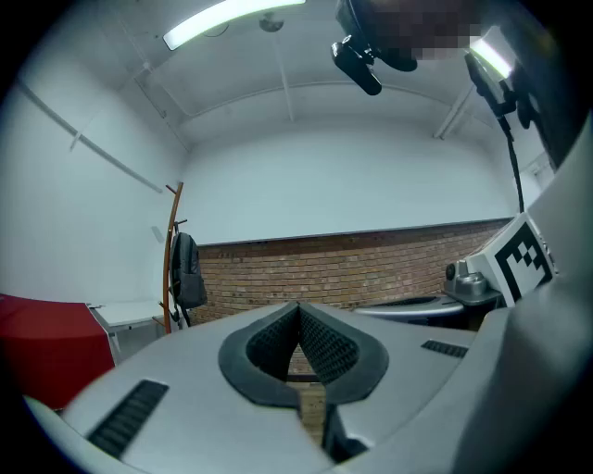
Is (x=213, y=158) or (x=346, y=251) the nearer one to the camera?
(x=346, y=251)

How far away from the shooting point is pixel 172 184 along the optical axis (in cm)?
159.7

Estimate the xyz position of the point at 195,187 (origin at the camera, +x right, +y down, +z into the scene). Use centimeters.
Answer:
(-142.8, -66.9, 163.9)

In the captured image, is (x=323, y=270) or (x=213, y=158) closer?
(x=323, y=270)

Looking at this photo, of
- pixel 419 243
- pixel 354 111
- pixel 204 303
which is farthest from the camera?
pixel 354 111

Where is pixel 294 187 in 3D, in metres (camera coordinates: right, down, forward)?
(-0.043, -0.511, 1.443)

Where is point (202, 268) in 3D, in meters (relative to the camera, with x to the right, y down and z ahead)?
(-1.148, 0.391, 1.477)

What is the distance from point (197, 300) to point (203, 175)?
176.4 centimetres

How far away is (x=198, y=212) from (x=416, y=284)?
2639 millimetres

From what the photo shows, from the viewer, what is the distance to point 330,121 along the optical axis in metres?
1.654

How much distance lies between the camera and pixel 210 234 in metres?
1.418

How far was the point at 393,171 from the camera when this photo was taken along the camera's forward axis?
136.4 centimetres

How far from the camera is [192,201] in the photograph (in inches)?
62.30

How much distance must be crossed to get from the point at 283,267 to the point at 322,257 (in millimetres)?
398

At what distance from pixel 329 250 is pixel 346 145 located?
1294mm

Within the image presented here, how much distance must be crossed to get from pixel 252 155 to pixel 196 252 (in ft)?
4.765

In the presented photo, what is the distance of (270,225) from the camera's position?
136.5cm

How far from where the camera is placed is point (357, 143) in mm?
1507

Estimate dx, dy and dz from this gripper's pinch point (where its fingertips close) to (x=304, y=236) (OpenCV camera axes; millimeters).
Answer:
(50, -44, 1204)

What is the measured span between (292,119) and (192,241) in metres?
2.055

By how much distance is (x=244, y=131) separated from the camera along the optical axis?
1.807 metres

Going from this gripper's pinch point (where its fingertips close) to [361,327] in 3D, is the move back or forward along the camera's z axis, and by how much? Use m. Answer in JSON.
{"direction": "back", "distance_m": 0.049}

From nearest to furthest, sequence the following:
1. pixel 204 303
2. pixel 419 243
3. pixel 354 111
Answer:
pixel 204 303, pixel 419 243, pixel 354 111

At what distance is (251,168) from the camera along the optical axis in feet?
5.205

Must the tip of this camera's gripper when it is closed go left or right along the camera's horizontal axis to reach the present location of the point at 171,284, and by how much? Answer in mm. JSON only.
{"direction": "left", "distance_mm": 709}

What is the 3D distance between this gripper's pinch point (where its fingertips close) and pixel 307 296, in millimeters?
1300
